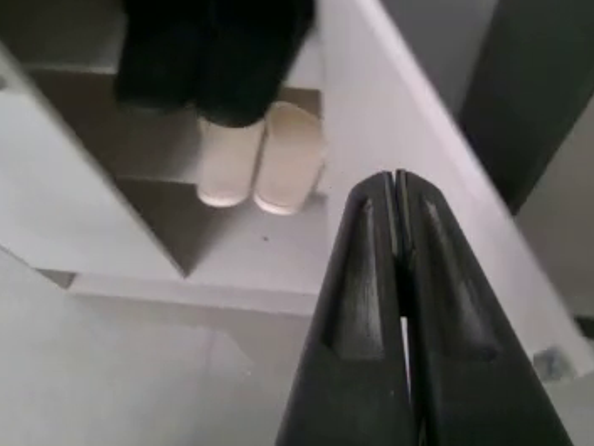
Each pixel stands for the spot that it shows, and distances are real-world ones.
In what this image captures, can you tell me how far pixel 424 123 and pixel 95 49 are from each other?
441 mm

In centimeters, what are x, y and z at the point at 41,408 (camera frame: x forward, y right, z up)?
(113.0, -49.1, -35.9)

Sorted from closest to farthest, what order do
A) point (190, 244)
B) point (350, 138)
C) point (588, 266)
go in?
point (350, 138), point (588, 266), point (190, 244)

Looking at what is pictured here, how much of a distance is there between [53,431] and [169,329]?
282mm

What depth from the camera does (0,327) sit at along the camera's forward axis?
1.190 metres

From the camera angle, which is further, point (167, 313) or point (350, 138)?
point (167, 313)

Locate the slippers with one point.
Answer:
(270,155)

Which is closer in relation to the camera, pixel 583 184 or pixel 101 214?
pixel 583 184

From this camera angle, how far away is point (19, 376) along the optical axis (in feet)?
3.787

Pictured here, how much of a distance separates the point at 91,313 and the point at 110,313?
38 millimetres

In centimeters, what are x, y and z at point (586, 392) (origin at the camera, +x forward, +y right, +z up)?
(102.0, 56.2, -33.1)

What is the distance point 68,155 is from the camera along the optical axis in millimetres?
610

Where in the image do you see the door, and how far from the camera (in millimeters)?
(433,133), 264 millimeters

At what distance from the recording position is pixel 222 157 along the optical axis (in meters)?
0.806

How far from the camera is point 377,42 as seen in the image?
0.299m

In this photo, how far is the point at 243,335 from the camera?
44.74 inches

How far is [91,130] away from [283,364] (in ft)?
1.847

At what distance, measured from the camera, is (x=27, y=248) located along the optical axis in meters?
0.923

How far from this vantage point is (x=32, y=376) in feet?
3.778
